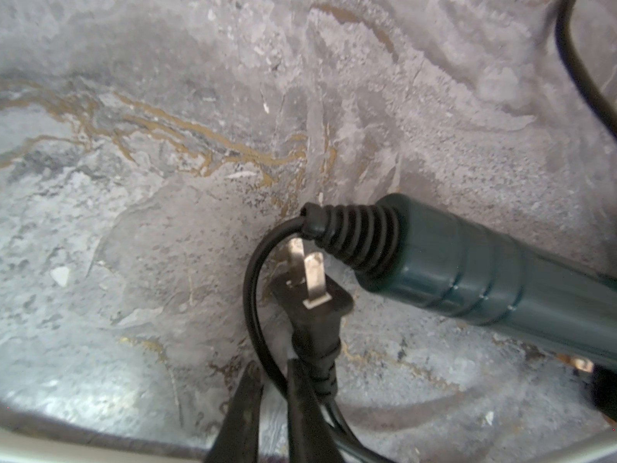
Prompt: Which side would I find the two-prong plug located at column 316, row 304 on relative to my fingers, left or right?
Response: right

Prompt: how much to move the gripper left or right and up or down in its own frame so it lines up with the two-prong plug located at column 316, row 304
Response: right: 1.3 cm, up: 2.6 cm

